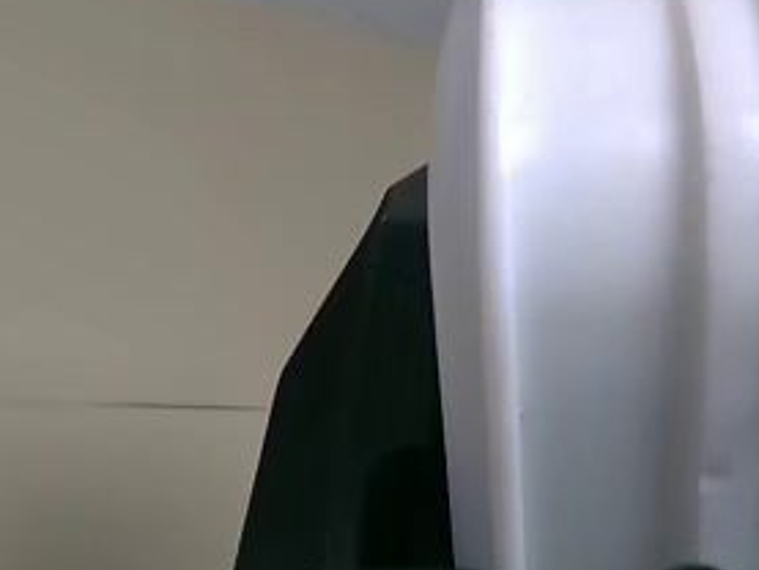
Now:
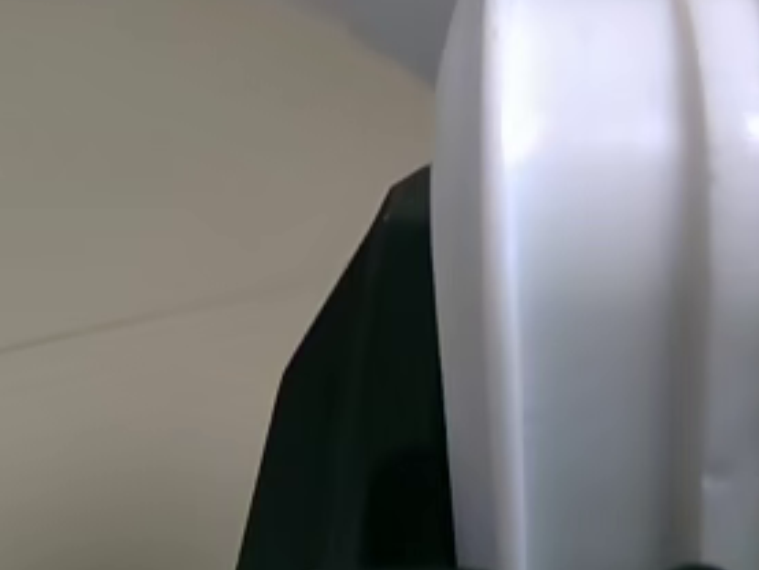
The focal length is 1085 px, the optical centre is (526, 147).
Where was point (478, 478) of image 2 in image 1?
on the gripper
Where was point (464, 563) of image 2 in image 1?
on the gripper
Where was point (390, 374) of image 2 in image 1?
on the gripper
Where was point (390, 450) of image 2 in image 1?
on the gripper
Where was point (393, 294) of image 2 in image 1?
on the gripper
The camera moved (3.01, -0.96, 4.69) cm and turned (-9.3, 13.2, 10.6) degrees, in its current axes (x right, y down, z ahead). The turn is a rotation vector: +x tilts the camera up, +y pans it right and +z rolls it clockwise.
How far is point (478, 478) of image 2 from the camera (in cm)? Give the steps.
Match in image 1: it moves with the camera, so can't triangulate
Depth by eye ≈ 7.0 cm
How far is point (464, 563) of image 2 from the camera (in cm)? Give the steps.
Match in image 1: it moves with the camera, so can't triangulate
Depth by eye ≈ 7.1 cm
